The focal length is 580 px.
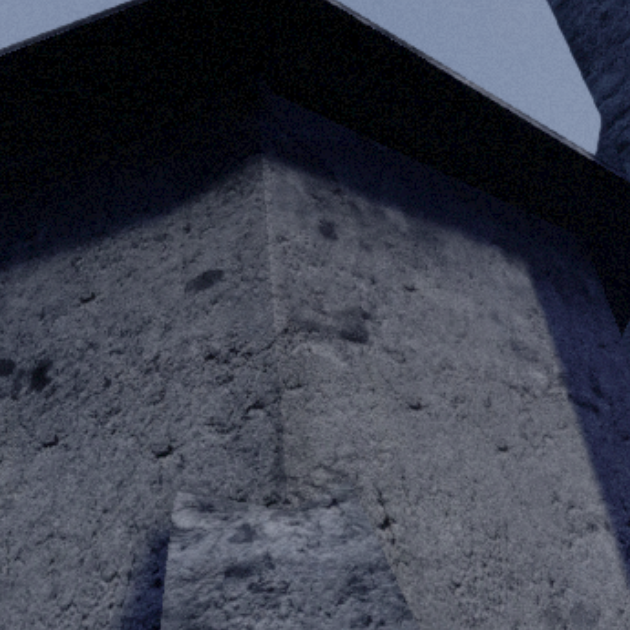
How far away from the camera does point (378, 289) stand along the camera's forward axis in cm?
302

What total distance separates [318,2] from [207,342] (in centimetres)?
162

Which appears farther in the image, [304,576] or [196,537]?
[196,537]

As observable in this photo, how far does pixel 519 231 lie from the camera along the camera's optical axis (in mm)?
4163

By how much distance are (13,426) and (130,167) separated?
58.1 inches

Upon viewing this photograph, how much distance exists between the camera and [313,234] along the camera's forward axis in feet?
9.73

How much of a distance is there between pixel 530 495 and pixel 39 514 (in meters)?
2.25

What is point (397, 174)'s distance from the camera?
3660 mm

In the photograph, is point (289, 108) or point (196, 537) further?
point (289, 108)

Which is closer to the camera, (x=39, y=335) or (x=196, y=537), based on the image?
(x=196, y=537)

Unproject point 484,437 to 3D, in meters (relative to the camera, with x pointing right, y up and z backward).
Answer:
(0.87, -0.63, -2.86)

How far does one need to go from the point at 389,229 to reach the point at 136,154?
4.75 feet

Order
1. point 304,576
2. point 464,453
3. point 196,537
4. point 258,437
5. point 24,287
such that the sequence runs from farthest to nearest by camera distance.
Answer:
point 24,287 → point 464,453 → point 258,437 → point 196,537 → point 304,576

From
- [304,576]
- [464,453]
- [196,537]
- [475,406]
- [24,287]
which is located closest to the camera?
[304,576]

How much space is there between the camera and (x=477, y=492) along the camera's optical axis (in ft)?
8.67

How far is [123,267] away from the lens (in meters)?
3.02

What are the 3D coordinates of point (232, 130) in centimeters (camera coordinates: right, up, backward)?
(-41, 96, -323)

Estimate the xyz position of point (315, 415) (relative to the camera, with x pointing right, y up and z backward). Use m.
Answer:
(0.01, -0.42, -2.40)

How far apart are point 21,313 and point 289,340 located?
57.8 inches

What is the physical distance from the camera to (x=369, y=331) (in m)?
2.82

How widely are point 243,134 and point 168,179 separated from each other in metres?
0.46

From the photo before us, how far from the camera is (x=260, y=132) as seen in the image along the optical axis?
3155 mm

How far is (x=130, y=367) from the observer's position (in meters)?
2.70
